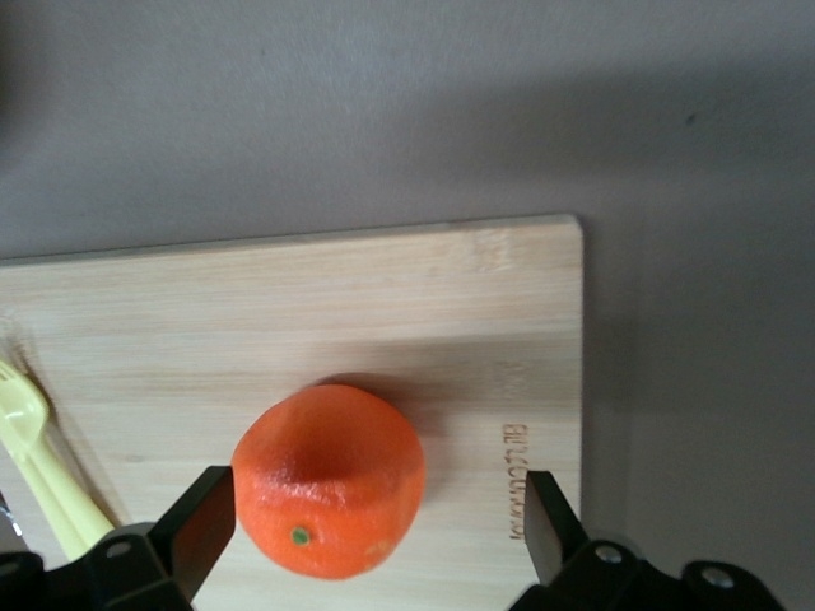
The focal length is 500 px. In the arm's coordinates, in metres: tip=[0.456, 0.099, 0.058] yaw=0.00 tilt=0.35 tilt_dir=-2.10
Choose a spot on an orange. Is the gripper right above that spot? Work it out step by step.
Orange: pixel (331, 481)
Spot straight below the gripper: (389, 470)
Error right in the picture ~ -0.017 m
Error up in the picture ~ 0.002 m
Picture right, in the arm's axes = (cos(yaw), sin(yaw)) = (cos(0.00), sin(0.00)) = (1.000, 0.000)
Picture up, in the arm's axes = (-sin(yaw), cos(yaw)) = (0.000, 1.000)
Move = error right * picture right + error up * picture up = -0.017 * (1.000, 0.000) + 0.002 * (0.000, 1.000) = (-0.017, 0.002) m
New position = tip + move = (0.456, 0.099) + (-0.017, 0.002) = (0.439, 0.101) m
Distance to move = sqrt((-0.017)**2 + 0.002**2) = 0.017 m
Lined up (within 0.02 m)? 0.017 < 0.02, so yes
